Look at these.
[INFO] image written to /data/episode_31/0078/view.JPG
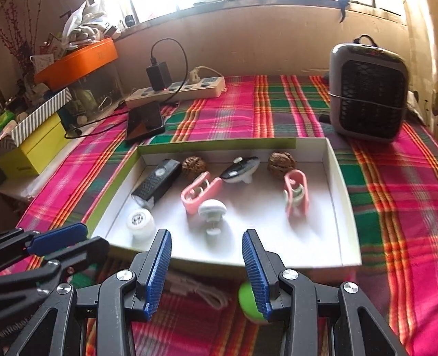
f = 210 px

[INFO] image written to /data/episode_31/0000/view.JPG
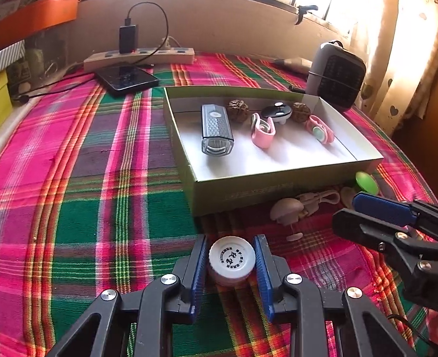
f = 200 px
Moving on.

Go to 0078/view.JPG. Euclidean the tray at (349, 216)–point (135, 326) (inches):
8
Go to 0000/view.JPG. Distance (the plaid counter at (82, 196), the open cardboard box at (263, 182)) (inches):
6
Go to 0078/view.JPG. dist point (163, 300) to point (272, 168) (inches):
7
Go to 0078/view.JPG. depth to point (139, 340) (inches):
5
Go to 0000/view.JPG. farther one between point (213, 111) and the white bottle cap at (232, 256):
point (213, 111)
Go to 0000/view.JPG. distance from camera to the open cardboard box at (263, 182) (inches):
5
